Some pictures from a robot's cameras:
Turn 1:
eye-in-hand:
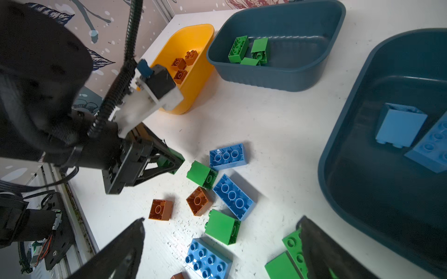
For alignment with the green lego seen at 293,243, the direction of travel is right.
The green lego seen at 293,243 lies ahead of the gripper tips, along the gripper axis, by 51 mm.
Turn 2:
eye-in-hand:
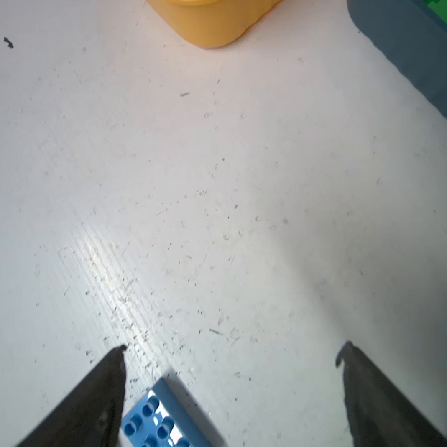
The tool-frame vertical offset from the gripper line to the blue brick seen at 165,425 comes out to 119 mm down.
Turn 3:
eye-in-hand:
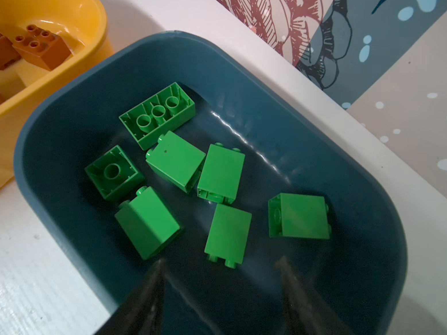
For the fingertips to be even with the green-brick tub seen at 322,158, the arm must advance 77 mm.
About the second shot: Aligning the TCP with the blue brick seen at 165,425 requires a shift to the left.
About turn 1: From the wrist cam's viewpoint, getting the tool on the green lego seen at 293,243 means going down.
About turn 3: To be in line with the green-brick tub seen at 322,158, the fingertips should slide 80 mm to the right.
